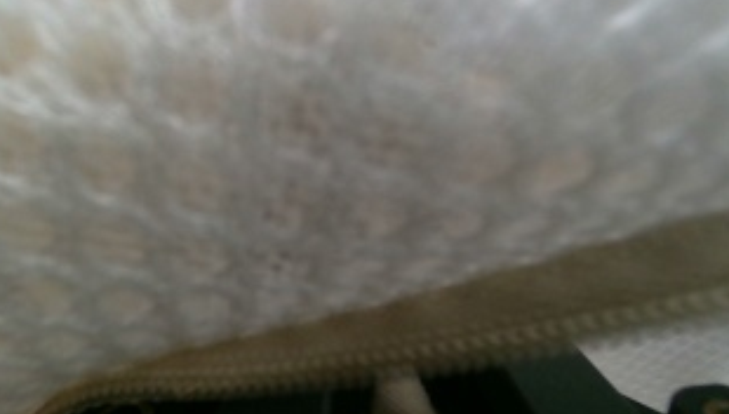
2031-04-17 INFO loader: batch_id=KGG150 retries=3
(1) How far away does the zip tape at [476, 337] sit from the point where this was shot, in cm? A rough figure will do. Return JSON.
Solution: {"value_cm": 6}
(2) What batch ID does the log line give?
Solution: The batch ID is KGG150.
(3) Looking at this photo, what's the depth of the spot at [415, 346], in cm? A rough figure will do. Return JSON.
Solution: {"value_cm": 6}
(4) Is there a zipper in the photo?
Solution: Yes, there is.
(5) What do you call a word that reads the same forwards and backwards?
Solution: A palindrome
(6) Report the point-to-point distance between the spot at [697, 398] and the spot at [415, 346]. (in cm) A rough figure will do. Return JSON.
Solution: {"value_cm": 4}
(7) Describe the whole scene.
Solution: A blurry close-up of white mesh fabric with rounded holes takes up most of the view. A brown zipper edge curves along beneath it, and below that are dark areas and a patch of white textured material at the lower right.
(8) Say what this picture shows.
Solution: It shows a blurry close-up of white mesh fabric with a brown zipper along its lower edge.
